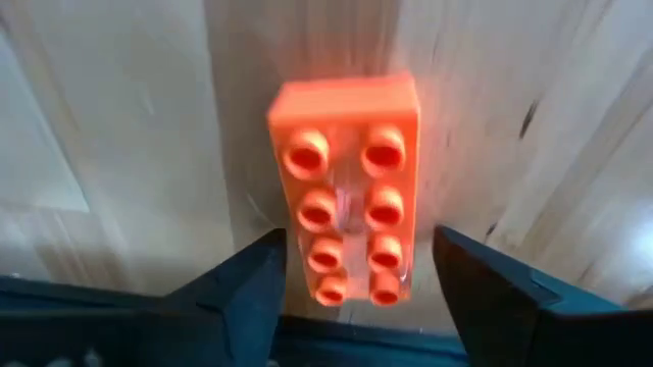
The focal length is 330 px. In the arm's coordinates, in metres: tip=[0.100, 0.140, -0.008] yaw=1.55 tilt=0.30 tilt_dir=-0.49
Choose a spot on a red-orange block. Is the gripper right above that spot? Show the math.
Red-orange block: at (347, 194)
Going straight down, the gripper lands at: (365, 240)
Gap right in the picture ≈ -0.006 m
Gap up in the picture ≈ 0.031 m
Picture right, in the arm's axes = (cos(yaw), sin(yaw)) = (cos(1.55), sin(1.55)) = (0.021, 1.000)
Picture up, in the arm's axes = (-sin(yaw), cos(yaw)) = (-1.000, 0.021)
Move = gap right × picture right + gap up × picture up = -0.006 × (0.021, 1.000) + 0.031 × (-1.000, 0.021) = (-0.031, -0.005) m
Target = tip + move = (0.100, 0.140) + (-0.031, -0.005) = (0.069, 0.135) m
Distance to move = √((-0.031)² + (-0.005)²) = 0.031 m
Lined up (within 0.02 m)? 0.031 ≥ 0.02, so no
